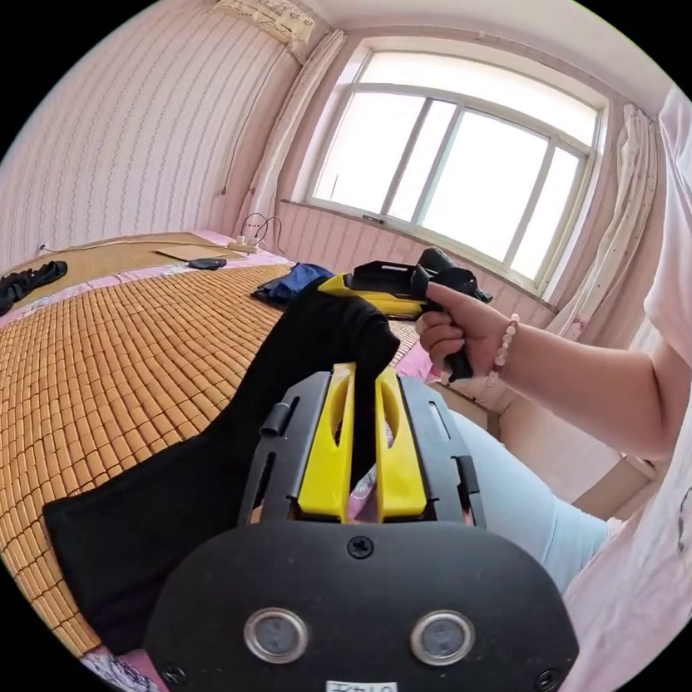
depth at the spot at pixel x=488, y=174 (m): 1.34
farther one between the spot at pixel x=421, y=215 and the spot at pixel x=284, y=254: spot at pixel x=284, y=254
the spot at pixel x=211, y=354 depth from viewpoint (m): 0.50
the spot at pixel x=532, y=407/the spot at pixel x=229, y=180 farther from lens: spot at pixel x=229, y=180
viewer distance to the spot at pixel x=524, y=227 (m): 1.35
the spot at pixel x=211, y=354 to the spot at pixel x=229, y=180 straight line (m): 2.23
